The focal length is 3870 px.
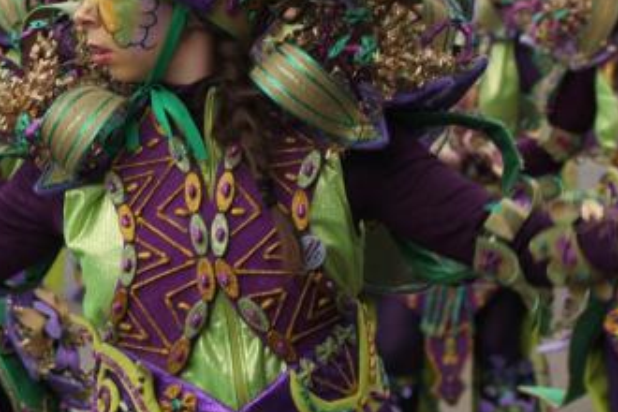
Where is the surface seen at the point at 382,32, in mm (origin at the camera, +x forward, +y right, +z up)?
(6803, 130, 305)

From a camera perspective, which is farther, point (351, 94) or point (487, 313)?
point (487, 313)

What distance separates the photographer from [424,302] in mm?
14351

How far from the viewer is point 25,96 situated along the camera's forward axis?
7067mm

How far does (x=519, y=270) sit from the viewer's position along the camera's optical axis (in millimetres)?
6546

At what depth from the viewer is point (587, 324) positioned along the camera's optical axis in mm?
11076

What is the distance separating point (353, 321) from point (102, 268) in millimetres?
469

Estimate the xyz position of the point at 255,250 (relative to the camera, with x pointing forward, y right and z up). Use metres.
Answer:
(6.79, -0.09, -0.08)

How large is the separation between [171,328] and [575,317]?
4343mm

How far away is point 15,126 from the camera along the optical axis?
280 inches

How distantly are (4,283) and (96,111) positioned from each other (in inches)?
19.6

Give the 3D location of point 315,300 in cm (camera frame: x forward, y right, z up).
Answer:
(685, 1, -17)

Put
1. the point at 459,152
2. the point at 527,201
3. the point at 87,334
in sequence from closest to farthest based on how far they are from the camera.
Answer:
1. the point at 527,201
2. the point at 87,334
3. the point at 459,152

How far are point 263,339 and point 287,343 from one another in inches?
1.7

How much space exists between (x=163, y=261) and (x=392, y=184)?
0.43m

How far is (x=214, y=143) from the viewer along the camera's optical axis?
6.87 m

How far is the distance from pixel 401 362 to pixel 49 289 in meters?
3.80

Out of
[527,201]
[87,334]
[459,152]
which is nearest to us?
[527,201]

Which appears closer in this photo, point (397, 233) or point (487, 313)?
point (397, 233)

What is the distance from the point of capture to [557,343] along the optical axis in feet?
38.6

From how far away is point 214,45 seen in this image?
6.94 meters

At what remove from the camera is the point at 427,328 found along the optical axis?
14341 mm

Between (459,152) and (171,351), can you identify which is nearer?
(171,351)
